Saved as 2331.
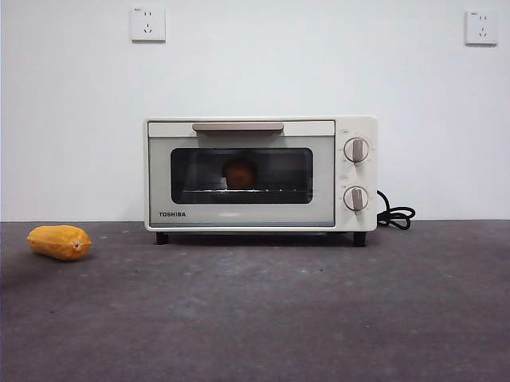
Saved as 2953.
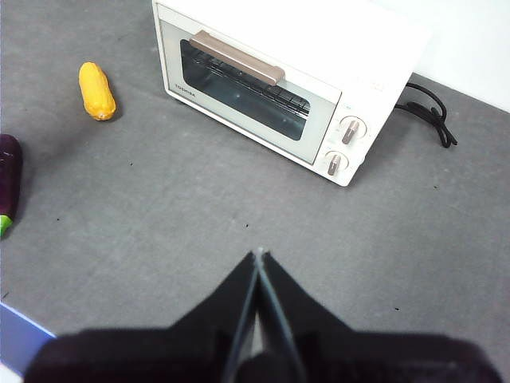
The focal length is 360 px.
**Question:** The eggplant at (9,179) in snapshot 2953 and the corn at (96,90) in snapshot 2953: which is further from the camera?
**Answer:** corn

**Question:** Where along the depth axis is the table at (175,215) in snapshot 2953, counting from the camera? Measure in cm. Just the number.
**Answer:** 55.1

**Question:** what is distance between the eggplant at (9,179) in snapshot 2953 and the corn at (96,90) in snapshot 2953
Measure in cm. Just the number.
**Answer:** 20.0

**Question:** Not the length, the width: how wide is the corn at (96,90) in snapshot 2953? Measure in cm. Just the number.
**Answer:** 4.9

